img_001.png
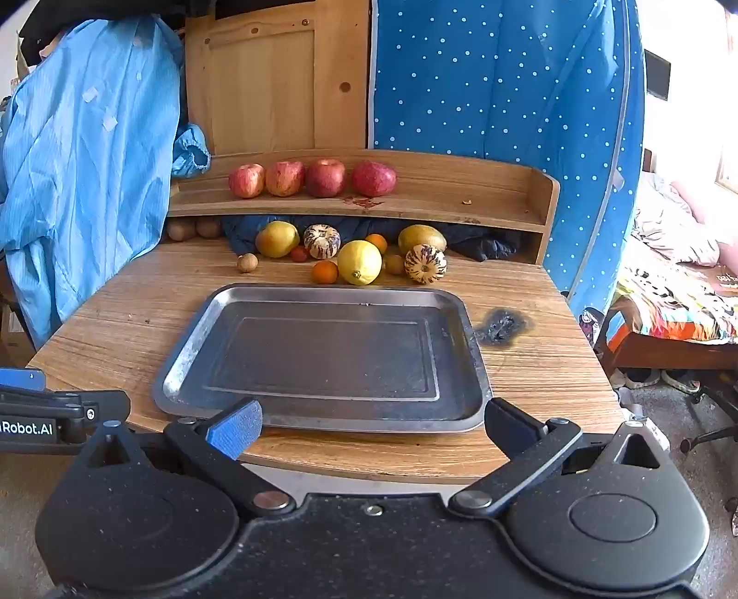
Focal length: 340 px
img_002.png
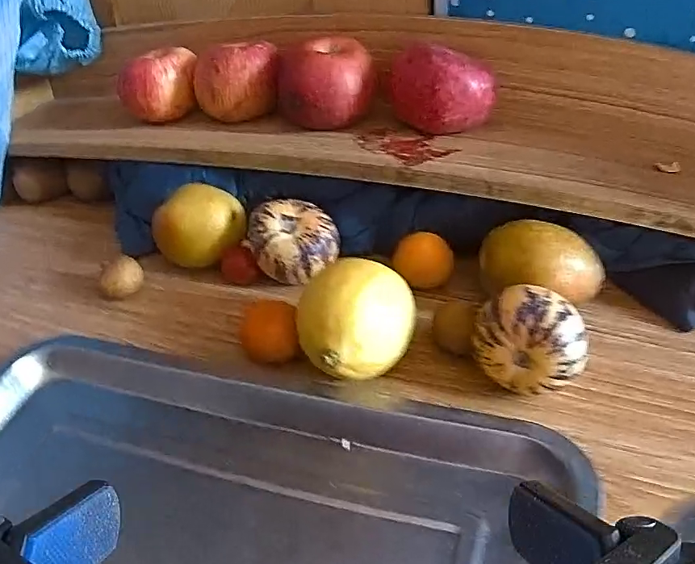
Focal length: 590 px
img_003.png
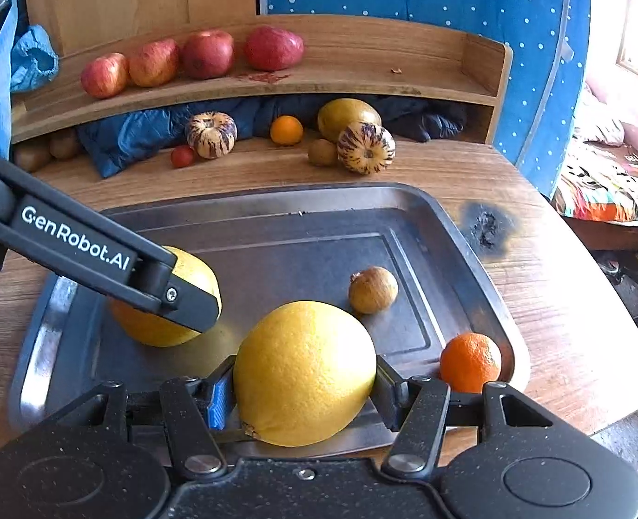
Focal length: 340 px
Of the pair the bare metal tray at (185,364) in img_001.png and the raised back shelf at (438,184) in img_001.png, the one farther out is the raised back shelf.
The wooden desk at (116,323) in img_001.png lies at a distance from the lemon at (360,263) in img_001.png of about 13in.
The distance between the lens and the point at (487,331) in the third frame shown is 8in.
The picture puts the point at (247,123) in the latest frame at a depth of 15in.
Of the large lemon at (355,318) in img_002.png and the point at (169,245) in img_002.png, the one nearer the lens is the large lemon at (355,318) in img_002.png.
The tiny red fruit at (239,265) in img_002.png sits 14in from the camera.
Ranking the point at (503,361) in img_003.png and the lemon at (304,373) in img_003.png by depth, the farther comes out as the point at (503,361) in img_003.png.
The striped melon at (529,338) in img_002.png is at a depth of 10in.
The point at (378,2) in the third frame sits 15in from the camera.
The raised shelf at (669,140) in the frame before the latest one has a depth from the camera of 14in.
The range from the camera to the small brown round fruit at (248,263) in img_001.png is 18in.
